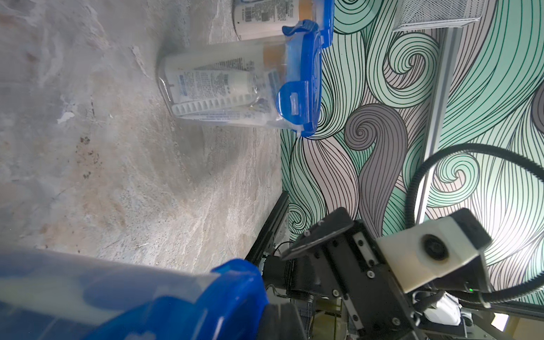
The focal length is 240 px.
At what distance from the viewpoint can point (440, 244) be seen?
18.2 cm

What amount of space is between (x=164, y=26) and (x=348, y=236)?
259 millimetres

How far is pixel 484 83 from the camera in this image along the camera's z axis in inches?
22.39

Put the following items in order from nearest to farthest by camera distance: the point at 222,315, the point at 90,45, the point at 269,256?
the point at 222,315 < the point at 90,45 < the point at 269,256

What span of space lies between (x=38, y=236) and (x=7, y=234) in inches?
0.56

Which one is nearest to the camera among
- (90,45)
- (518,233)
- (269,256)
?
(90,45)

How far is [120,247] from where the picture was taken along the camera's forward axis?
193 millimetres

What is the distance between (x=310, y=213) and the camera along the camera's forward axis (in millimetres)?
801

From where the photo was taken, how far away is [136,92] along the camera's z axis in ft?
0.669

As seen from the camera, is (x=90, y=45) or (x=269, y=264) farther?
(x=269, y=264)

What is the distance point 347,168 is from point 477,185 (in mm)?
349

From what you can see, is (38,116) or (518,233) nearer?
(38,116)

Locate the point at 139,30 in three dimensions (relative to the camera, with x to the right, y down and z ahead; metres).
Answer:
(-0.111, -0.110, 0.205)

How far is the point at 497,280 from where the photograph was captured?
70.8 centimetres

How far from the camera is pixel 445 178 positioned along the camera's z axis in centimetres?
65.7

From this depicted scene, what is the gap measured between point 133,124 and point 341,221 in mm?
202

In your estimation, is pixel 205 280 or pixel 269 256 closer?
pixel 205 280

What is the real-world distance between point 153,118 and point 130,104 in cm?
2.5

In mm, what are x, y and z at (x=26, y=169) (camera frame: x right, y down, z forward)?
(-139, 0, 137)

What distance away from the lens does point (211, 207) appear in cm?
32.5

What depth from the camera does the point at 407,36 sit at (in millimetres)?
580

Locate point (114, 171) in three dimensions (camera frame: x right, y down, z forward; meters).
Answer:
(-0.122, 0.002, 0.187)

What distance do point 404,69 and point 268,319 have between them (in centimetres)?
68.7
